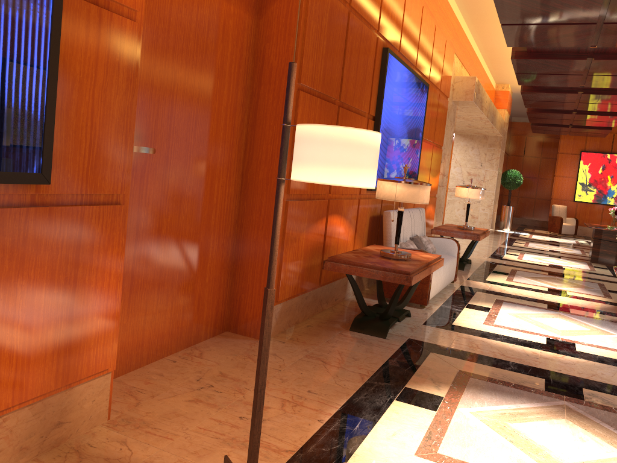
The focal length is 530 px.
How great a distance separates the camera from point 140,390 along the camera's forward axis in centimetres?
290

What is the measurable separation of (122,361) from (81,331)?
874mm

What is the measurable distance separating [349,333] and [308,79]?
2.03m

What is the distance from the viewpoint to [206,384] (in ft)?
10.1

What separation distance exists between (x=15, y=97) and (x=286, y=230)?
7.67 feet

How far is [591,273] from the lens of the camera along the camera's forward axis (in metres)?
9.31

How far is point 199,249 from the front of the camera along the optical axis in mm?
3600

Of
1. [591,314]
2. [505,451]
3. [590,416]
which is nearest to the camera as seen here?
[505,451]

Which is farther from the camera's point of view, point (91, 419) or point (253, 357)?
point (253, 357)

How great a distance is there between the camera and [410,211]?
6.32m

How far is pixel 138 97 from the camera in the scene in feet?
9.52

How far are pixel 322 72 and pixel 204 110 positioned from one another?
1127 millimetres

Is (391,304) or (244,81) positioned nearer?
(244,81)

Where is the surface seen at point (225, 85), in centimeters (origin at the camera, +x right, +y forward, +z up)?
(-56, 363, 84)

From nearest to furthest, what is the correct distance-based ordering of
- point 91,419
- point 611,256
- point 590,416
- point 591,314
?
1. point 91,419
2. point 590,416
3. point 591,314
4. point 611,256

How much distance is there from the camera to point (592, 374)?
394 centimetres

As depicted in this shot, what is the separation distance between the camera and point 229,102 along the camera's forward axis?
3695mm

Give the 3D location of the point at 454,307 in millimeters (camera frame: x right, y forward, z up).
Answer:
(1537, 5618, -1027)

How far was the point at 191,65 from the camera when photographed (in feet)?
10.8

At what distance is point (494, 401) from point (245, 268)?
6.25 ft

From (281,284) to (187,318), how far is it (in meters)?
0.74

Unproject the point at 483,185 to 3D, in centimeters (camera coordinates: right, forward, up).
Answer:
(493, 1503, 68)

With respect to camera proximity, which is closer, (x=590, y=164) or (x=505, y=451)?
(x=505, y=451)
